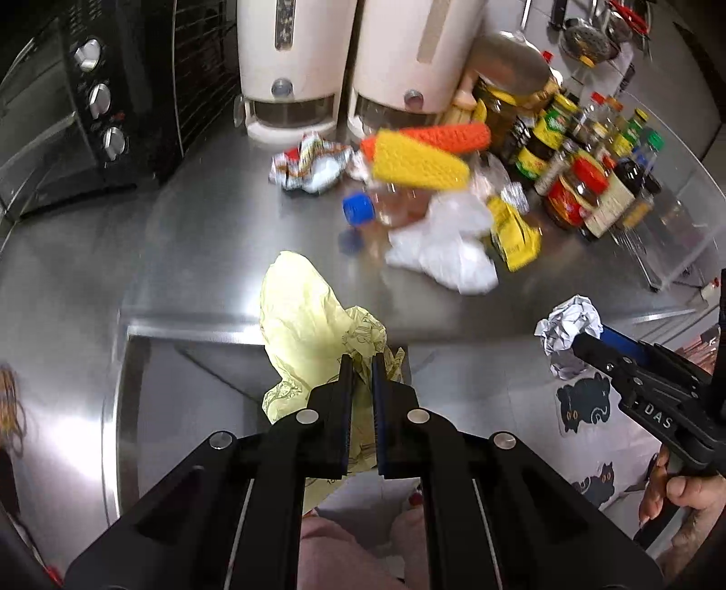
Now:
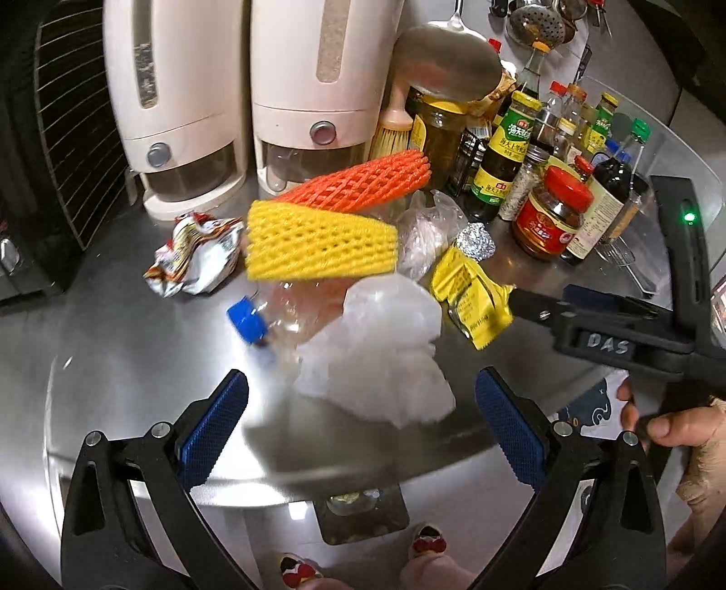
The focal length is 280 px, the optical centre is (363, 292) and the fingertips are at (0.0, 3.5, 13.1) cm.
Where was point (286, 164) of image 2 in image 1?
[379, 117]
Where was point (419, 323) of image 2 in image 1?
[481, 223]
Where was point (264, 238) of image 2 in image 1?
[390, 154]
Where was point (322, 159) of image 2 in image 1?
[402, 120]
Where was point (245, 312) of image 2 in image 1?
[363, 202]
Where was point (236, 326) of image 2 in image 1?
[354, 210]
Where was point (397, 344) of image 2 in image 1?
[465, 233]
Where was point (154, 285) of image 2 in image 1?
[281, 179]
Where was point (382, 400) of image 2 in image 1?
[453, 270]
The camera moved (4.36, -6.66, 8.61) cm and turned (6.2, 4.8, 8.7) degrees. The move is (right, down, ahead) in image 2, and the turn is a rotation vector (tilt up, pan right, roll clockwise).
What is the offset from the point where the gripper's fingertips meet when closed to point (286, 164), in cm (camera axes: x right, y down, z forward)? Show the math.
In image 1: (379, 117)
Lens distortion: too large to triangulate
Depth by eye ≈ 28.8 cm
Right of the camera ≈ -8.8 cm
Down from the camera ≈ -14.6 cm
From the fingertips = (right, down, depth) - fingertips = (-8.8, -14.6, 28.8) - (0.0, 3.5, 13.1) = (-8.8, -18.1, 15.7) cm
Is that point where the fingertips would close? no
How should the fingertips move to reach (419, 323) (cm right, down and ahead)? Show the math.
In image 1: (481, 223)
Lens distortion: too large to triangulate
Depth by eye ≈ 15.1 cm
Right of the camera = (x - centre x) · depth / focal length = (419 - 363) · 15.1 / 280 = 3.0 cm
Down from the camera = (y - centre y) · depth / focal length = (323 - 292) · 15.1 / 280 = 1.7 cm
From the fingertips = (right, down, depth) - fingertips = (3.0, 1.7, 15.1) - (0.0, 3.5, 13.1) = (3.0, -1.8, 2.0) cm
Is that point where the fingertips would close? no
